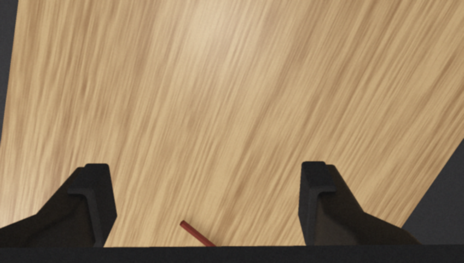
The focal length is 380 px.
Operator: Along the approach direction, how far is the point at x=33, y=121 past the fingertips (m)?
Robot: 0.118 meters.
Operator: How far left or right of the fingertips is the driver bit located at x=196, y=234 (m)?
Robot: Left: 0.018 meters.
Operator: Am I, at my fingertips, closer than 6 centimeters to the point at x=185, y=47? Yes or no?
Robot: No.
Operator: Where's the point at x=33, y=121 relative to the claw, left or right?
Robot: Left.
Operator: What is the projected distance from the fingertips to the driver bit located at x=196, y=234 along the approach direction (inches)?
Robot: 4.6 inches.
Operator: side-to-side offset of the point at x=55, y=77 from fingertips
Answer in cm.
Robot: Left: 10.0 centimeters.
